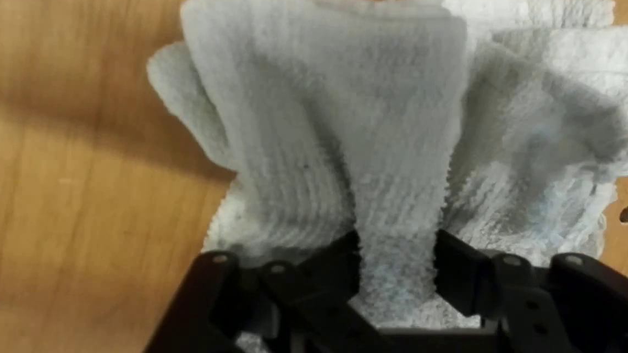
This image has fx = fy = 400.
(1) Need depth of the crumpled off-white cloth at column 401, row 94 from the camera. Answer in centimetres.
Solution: Approx. 12.8 centimetres
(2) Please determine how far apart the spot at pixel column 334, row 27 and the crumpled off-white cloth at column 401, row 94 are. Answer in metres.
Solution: Approx. 0.029 metres
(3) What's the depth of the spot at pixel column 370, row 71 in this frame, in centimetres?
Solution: Approx. 12.7 centimetres
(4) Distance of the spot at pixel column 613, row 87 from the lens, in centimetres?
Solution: Approx. 15.0 centimetres
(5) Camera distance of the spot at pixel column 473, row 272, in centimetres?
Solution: Approx. 12.5 centimetres
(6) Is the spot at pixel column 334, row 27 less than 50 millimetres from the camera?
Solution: No
